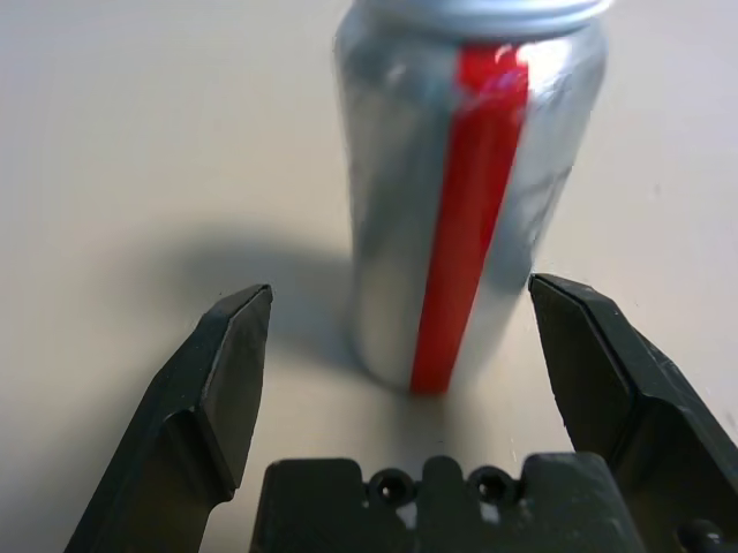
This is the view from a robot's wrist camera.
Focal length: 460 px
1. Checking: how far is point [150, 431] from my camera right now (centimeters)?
Depth: 7.2 centimeters.
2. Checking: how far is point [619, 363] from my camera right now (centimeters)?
Depth: 8.0 centimeters.
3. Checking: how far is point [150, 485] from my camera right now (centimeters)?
Depth: 6.8 centimeters.
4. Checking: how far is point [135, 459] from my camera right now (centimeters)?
Depth: 6.8 centimeters.
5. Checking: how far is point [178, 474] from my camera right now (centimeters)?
Depth: 7.6 centimeters.
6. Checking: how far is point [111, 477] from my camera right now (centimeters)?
Depth: 6.6 centimeters.
